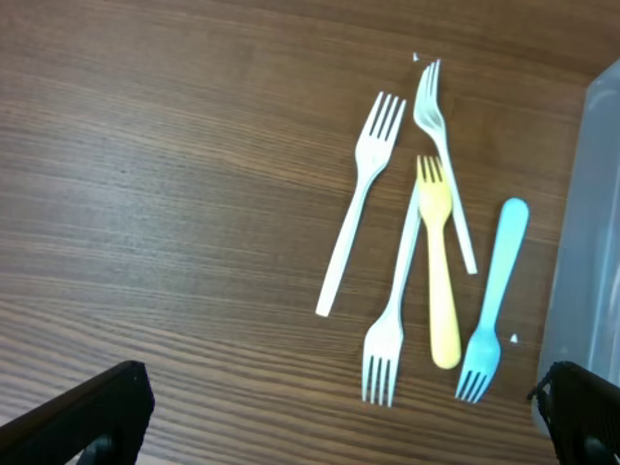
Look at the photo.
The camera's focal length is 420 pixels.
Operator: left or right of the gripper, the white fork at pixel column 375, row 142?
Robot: Hmm, right.
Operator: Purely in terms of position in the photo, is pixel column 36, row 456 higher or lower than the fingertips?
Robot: In the photo, pixel column 36, row 456 appears lower than the fingertips.
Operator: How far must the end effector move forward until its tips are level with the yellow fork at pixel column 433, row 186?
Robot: 23.0 cm more.
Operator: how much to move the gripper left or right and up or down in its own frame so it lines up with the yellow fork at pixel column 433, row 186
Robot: You'd move 6.2 cm right and 3.6 cm down.
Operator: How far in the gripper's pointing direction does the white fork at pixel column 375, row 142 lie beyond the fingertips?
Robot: That'd be 24.7 cm.
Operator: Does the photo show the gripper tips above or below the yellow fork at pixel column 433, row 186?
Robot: In the photo, the gripper tips are below the yellow fork at pixel column 433, row 186.
